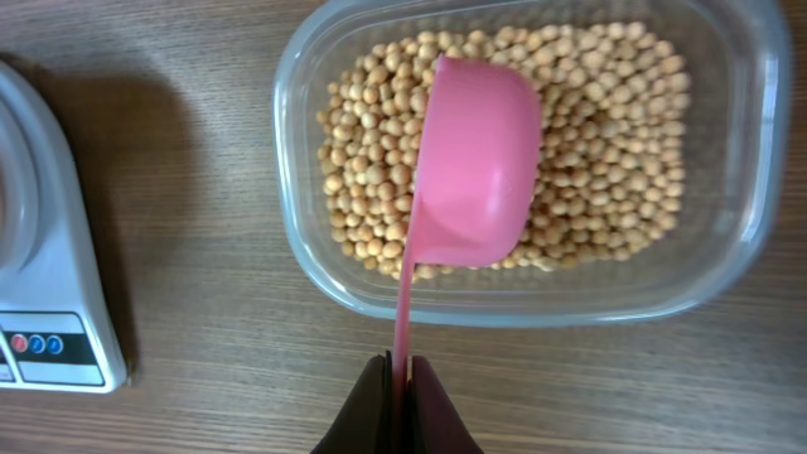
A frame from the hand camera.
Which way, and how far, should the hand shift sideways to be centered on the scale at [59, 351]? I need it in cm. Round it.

22 centimetres left

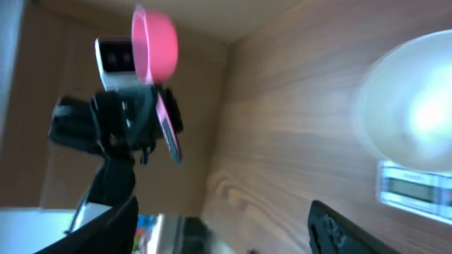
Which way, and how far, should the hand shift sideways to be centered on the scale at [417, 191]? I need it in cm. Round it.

28 centimetres right

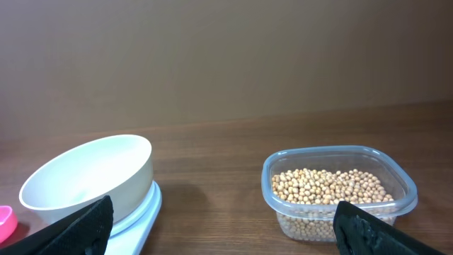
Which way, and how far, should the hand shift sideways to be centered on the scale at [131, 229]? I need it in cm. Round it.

12 centimetres left

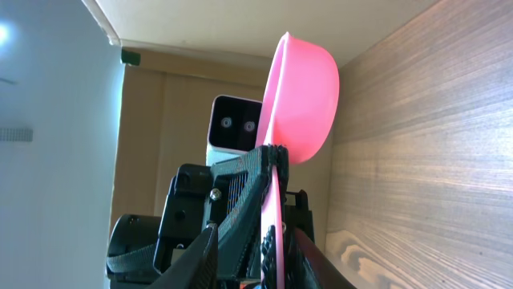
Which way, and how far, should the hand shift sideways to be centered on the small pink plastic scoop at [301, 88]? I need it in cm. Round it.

2 centimetres right

